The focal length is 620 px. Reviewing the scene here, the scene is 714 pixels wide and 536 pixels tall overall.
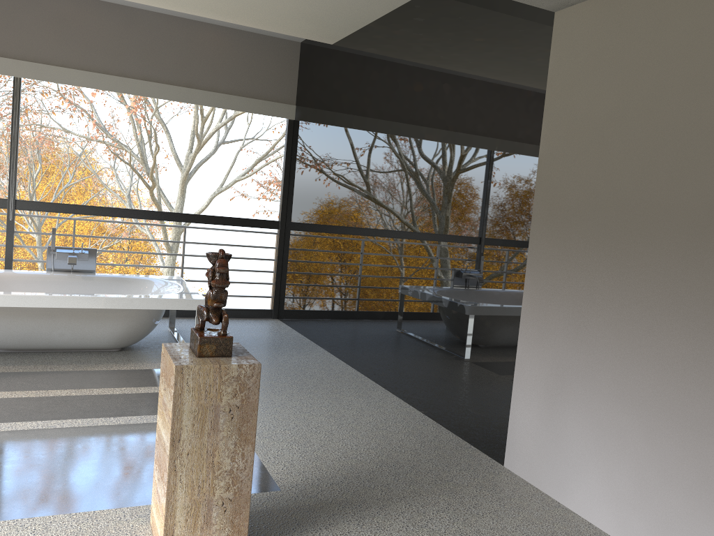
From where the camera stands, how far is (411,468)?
3089 millimetres

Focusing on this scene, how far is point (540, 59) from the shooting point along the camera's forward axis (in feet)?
10.3

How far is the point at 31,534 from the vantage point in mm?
2198

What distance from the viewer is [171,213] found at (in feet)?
20.6

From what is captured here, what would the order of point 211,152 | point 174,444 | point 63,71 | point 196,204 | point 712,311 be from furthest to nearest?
point 211,152 > point 196,204 > point 63,71 > point 712,311 > point 174,444

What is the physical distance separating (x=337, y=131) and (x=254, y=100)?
4.50 ft

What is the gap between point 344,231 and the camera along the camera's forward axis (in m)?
5.28

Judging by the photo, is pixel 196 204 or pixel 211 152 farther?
pixel 211 152

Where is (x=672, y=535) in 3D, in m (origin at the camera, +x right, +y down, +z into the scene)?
(1.19, 1.03, 2.32)

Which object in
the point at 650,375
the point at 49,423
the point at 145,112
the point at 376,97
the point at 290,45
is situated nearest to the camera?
the point at 650,375

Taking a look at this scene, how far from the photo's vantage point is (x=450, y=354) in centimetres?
373

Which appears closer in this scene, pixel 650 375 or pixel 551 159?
pixel 650 375

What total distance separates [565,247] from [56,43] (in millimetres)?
5030

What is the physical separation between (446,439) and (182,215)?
3.90 m

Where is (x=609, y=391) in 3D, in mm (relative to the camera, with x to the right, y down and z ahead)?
(1071, 549, 2628)

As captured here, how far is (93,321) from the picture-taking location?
4.53 meters

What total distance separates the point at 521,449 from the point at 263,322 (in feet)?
12.8

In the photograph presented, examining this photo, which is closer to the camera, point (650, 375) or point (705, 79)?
point (705, 79)

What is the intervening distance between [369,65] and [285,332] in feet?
8.82

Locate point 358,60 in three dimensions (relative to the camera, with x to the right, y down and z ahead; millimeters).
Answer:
(9, -1694, 5204)

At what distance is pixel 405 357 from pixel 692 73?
2.50 meters

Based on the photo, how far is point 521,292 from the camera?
317cm

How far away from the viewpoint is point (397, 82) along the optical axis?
178 inches
